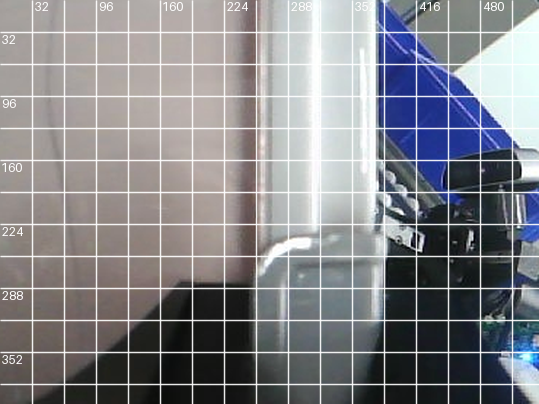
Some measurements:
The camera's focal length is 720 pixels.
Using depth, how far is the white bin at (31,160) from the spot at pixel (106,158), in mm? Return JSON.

{"value_mm": 13}

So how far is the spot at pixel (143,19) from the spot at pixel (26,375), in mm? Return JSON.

{"value_mm": 61}

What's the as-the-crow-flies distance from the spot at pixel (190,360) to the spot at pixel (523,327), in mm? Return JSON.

{"value_mm": 434}

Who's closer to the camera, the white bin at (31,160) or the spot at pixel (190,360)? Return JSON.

{"value": "spot at pixel (190,360)"}

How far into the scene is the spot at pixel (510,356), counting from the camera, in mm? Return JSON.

{"value_mm": 481}

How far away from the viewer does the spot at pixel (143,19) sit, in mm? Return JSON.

{"value_mm": 114}

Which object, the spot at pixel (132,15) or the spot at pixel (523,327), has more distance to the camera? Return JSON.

{"value": "spot at pixel (523,327)"}

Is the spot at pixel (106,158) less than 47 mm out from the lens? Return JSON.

{"value": false}

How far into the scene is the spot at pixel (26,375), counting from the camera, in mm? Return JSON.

{"value_mm": 121}

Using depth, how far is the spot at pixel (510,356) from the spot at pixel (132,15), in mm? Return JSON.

{"value_mm": 431}

